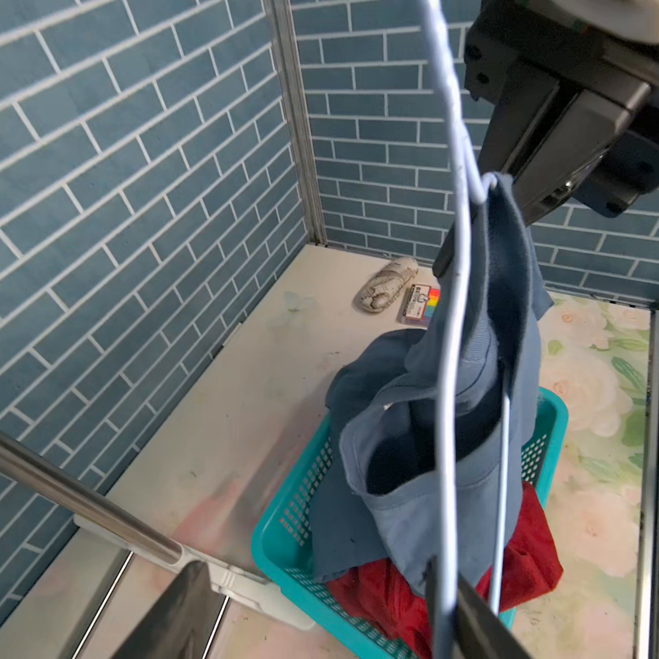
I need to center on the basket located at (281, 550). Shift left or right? left
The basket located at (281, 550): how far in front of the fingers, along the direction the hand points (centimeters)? 22.8cm
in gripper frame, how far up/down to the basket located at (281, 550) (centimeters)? down: 30.3cm
